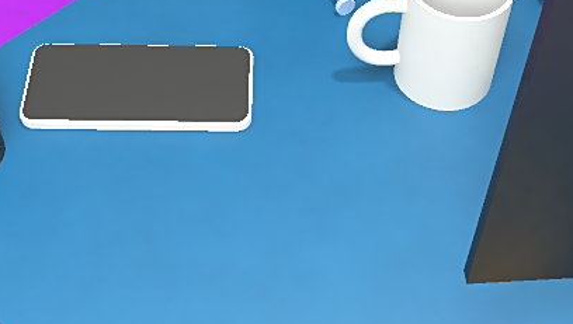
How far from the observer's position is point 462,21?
0.604m

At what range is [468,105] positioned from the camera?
26.35 inches

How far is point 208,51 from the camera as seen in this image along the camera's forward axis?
0.688 m

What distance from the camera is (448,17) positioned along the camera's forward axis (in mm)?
605

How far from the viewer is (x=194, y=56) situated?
68.4 cm

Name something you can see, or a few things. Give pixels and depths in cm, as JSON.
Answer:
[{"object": "phone", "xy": [138, 87], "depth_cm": 66.5}, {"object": "bolt", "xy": [341, 2], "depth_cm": 71.4}, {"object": "mug", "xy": [440, 42], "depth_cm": 62.2}]

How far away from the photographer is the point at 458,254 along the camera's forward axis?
596 millimetres
